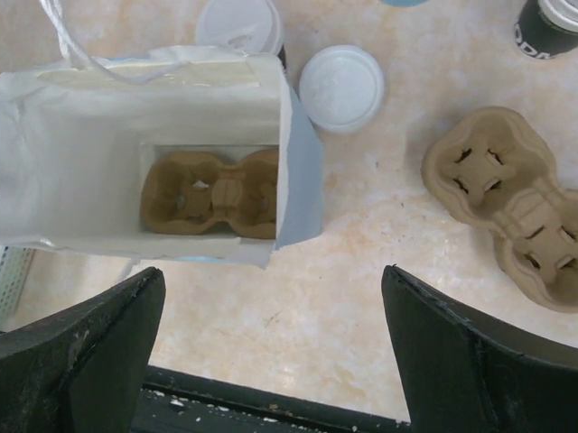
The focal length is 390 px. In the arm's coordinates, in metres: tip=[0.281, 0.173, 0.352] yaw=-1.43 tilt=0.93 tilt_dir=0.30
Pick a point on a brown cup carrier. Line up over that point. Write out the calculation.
Brown cup carrier: at (568, 245)
Going straight down, the gripper lands at: (332, 247)
Offset right in the picture ≈ 0.247 m
Offset up in the picture ≈ 0.004 m
Picture right, in the arm's axes = (cos(yaw), sin(yaw)) = (cos(-1.43), sin(-1.43)) = (0.140, -0.990)
Picture up, in the arm's axes = (-sin(yaw), cos(yaw)) = (0.990, 0.140)
Move = offset right · picture right + offset up · picture up = 0.247 · (0.140, -0.990) + 0.004 · (0.990, 0.140) = (0.039, -0.244) m
Goal = tip + move = (0.281, 0.173) + (0.039, -0.244) = (0.320, -0.071) m
Distance to move = √(0.039² + (-0.244)²) = 0.247 m
Lined up already (within 0.02 m)? 0.247 ≥ 0.02, so no
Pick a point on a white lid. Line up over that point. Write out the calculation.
White lid: at (342, 77)
Going straight down, the gripper lands at: (332, 247)
Offset right in the picture ≈ 0.015 m
Offset up in the picture ≈ 0.192 m
Picture right, in the arm's axes = (cos(yaw), sin(yaw)) = (cos(-1.43), sin(-1.43)) = (0.140, -0.990)
Picture up, in the arm's axes = (-sin(yaw), cos(yaw)) = (0.990, 0.140)
Move = offset right · picture right + offset up · picture up = 0.015 · (0.140, -0.990) + 0.192 · (0.990, 0.140) = (0.192, 0.012) m
Goal = tip + move = (0.281, 0.173) + (0.192, 0.012) = (0.473, 0.185) m
Distance to move = √(0.192² + 0.012²) = 0.192 m
Lined up already (within 0.02 m)? 0.192 ≥ 0.02, so no
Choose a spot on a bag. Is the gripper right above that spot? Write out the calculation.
Bag: at (70, 124)
Going straight down, the gripper lands at: (332, 247)
Offset right in the picture ≈ -0.205 m
Offset up in the picture ≈ 0.107 m
Picture right, in the arm's axes = (cos(yaw), sin(yaw)) = (cos(-1.43), sin(-1.43)) = (0.140, -0.990)
Picture up, in the arm's axes = (-sin(yaw), cos(yaw)) = (0.990, 0.140)
Move = offset right · picture right + offset up · picture up = -0.205 · (0.140, -0.990) + 0.107 · (0.990, 0.140) = (0.077, 0.218) m
Goal = tip + move = (0.281, 0.173) + (0.077, 0.218) = (0.358, 0.391) m
Distance to move = √(0.077² + 0.218²) = 0.231 m
Lined up (within 0.02 m)? 0.231 ≥ 0.02, so no
